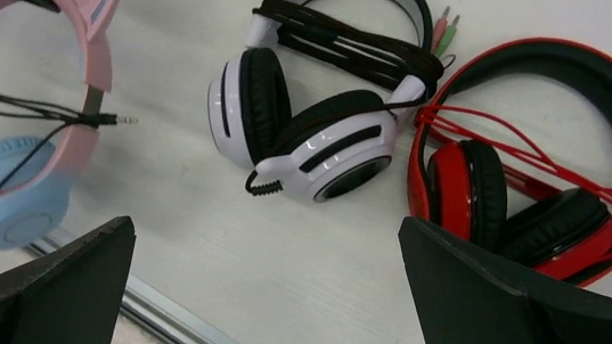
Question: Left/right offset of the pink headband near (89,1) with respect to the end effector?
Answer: Around 12.3 centimeters left.

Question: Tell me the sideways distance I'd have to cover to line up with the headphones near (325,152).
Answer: Looks like 3.9 centimeters right.

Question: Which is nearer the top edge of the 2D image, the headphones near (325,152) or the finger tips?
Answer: The headphones near (325,152) is nearer the top of the 2D image than the finger tips.

